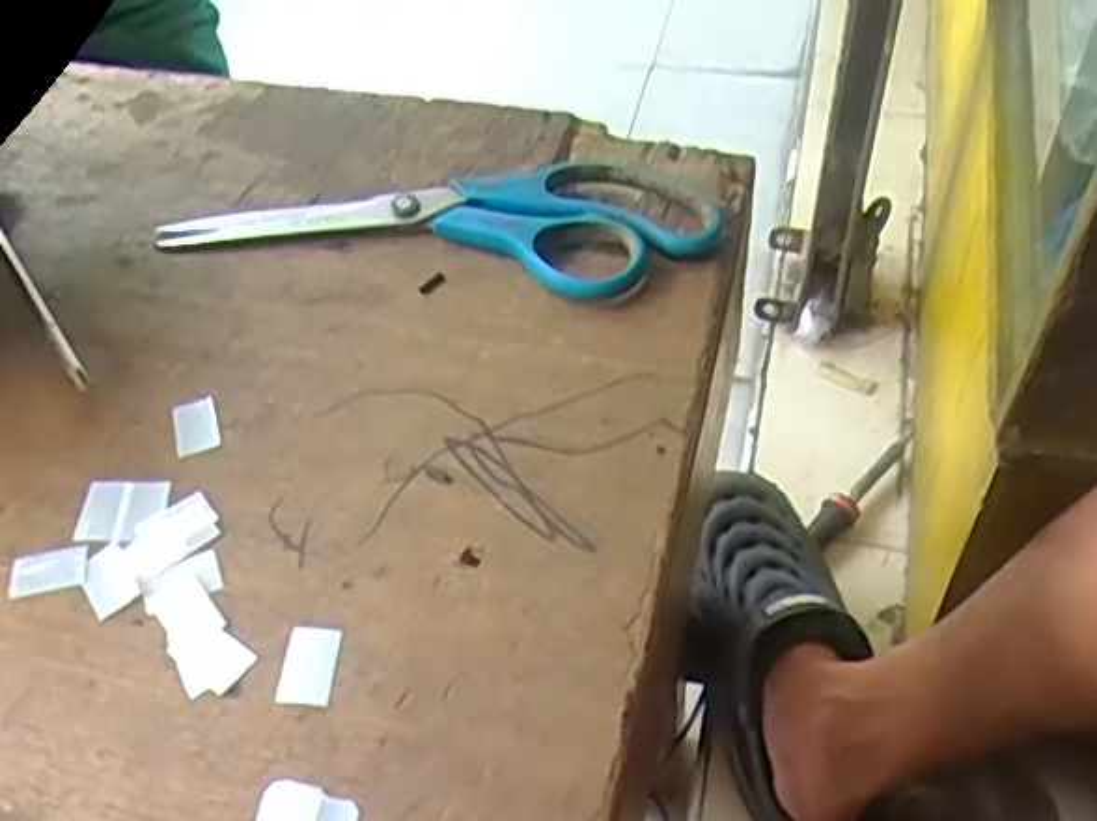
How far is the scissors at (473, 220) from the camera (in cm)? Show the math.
Edge pixels: (153, 231), (724, 231)
Actual size across the line of sight ≈ 23.7 cm
Size in the image = 724 − 153 = 571 px
Focal length ≈ 1070 px
Distance = focal length × actual size ÷ size in the image = 1070 × 23.7 ÷ 571 = 44.4 cm
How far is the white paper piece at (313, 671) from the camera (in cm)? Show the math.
Edge pixels: (317, 626), (300, 706)
Actual size across the line of sight ≈ 2.5 cm
Size in the image = √((317 − 300)² + (706 − 626)²) = 82 px
Distance = focal length × actual size ÷ size in the image = 1070 × 2.5 ÷ 82 = 32.6 cm
